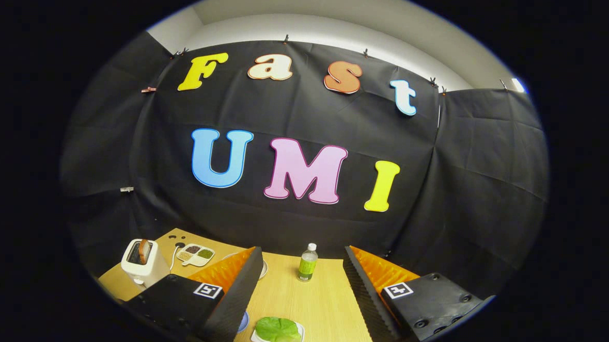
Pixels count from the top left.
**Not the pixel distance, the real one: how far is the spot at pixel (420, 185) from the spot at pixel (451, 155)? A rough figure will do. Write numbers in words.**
twelve inches

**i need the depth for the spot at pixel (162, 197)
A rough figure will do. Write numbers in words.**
thirty inches

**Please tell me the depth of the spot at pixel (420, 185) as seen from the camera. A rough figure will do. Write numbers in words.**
thirty-two inches

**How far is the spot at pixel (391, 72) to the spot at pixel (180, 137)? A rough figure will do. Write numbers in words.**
fifty-three inches

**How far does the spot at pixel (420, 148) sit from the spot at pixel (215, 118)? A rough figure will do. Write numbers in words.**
forty-four inches

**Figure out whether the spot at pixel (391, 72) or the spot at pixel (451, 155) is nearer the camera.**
the spot at pixel (451, 155)

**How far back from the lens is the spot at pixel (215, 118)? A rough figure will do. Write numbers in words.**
twenty-nine inches

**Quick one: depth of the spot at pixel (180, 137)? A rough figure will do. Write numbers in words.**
twenty-nine inches

